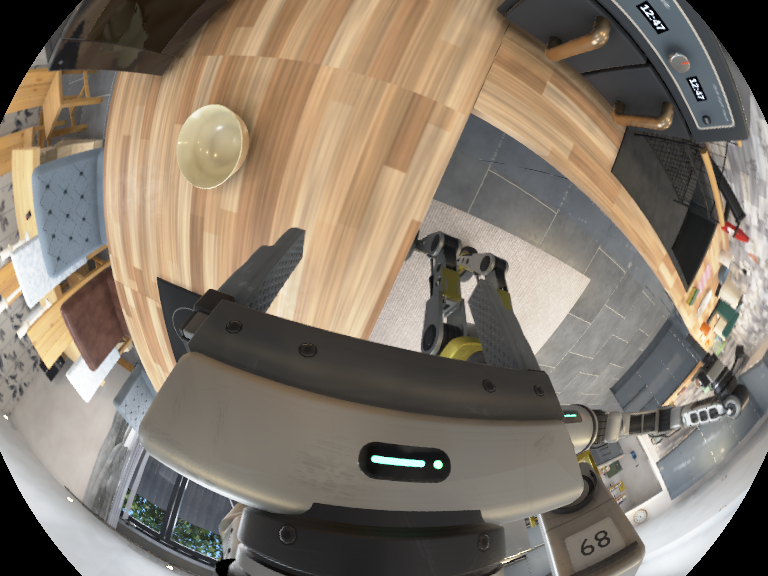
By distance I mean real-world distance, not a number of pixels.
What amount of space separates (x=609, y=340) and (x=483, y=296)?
10.202 feet

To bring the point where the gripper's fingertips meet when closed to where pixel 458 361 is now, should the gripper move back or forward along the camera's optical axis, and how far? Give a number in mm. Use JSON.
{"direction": "back", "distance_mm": 83}

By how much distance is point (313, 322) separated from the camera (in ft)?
1.79

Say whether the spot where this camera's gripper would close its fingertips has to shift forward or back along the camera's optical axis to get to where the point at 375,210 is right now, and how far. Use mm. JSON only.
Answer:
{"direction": "forward", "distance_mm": 269}

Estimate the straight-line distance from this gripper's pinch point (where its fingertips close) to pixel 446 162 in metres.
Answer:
0.32

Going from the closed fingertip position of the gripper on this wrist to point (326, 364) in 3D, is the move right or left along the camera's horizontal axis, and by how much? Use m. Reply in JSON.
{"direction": "left", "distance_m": 0.019}

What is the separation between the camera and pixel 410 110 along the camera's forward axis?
0.33m

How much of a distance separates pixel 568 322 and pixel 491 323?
2.29 meters

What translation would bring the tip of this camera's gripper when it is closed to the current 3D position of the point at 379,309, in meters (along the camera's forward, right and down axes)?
(0.377, -0.014, 0.058)

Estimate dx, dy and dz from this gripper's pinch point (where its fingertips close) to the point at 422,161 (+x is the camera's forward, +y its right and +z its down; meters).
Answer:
(0.225, 0.059, -0.197)

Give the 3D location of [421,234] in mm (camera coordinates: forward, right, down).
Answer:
(1381, 211, -300)

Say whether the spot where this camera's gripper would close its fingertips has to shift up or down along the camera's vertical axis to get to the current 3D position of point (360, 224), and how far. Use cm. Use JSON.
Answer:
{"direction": "up", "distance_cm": 10.0}

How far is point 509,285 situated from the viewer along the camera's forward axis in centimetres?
156.3

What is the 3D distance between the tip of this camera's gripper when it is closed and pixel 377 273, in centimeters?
33.4

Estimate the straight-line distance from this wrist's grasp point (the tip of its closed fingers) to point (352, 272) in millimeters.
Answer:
338

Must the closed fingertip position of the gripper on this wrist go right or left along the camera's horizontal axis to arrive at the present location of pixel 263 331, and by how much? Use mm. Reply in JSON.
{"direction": "left", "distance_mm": 36}

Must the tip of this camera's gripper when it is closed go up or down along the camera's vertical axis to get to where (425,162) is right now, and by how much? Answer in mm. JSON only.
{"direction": "up", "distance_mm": 196}

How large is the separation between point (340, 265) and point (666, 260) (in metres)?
1.06

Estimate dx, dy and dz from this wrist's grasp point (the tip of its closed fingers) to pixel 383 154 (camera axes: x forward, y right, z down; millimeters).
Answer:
(219, -6, -205)

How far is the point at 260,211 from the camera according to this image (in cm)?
41.3
